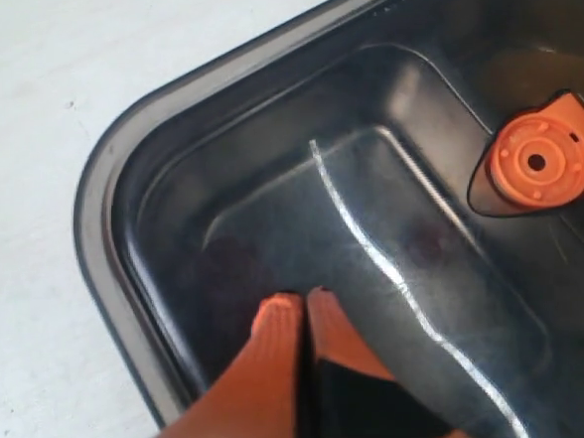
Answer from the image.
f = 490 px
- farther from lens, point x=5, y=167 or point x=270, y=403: point x=5, y=167
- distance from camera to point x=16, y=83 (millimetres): 209
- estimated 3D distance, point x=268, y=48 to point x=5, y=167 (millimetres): 124
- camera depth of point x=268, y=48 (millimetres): 149
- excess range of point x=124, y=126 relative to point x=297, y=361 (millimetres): 47
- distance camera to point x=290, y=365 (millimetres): 85
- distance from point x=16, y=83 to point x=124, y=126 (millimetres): 104
